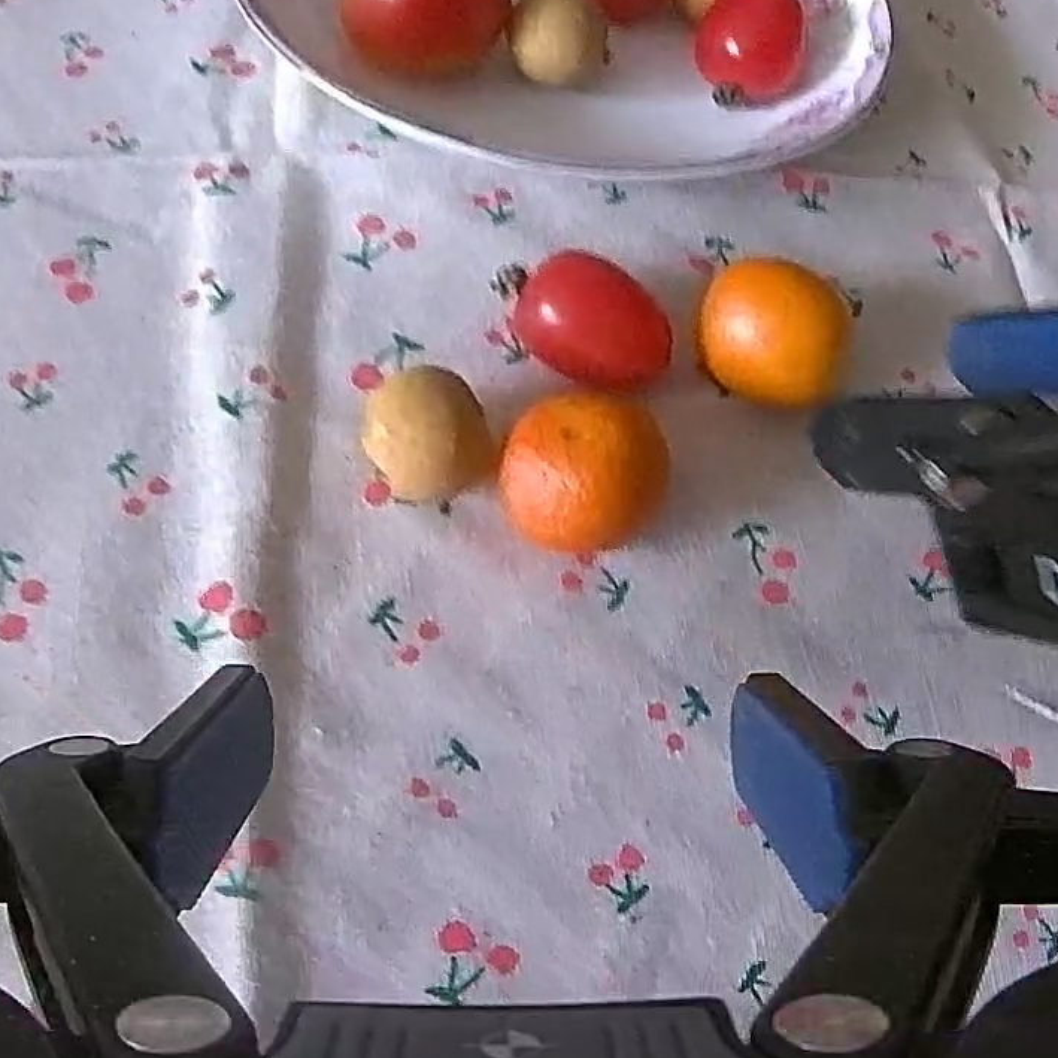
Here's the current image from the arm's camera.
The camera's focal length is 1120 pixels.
After turning this image a quarter turn counterclockwise, is the red cherry tomato at (591, 320) above or below the tan longan?
A) above
B) below
Answer:
A
If I tell you to grab whichever is farther left in the image, which do you take, the tan longan or the red cherry tomato at (591, 320)?
A) the red cherry tomato
B) the tan longan
Answer:
B
